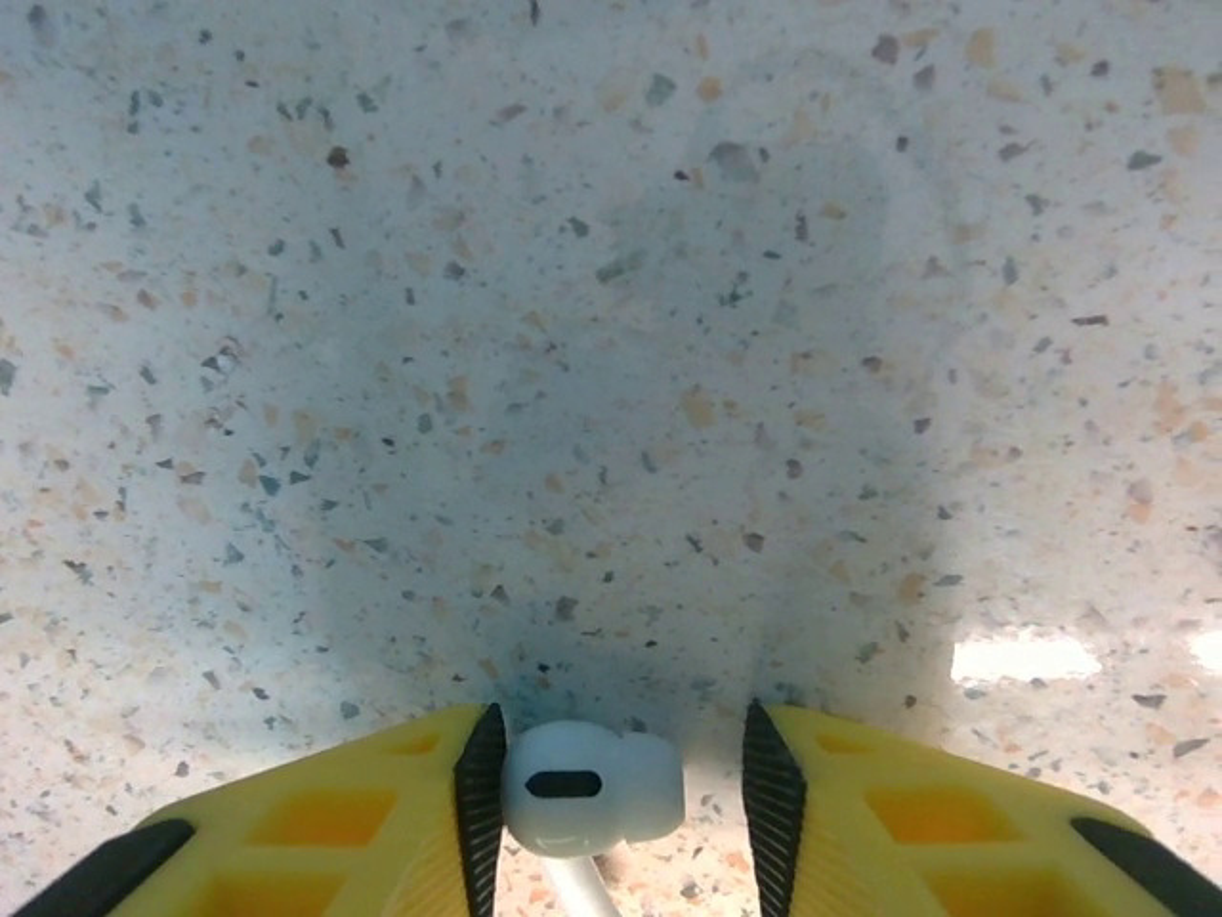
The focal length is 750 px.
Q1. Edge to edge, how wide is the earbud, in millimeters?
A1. 14

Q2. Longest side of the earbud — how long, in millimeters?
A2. 21

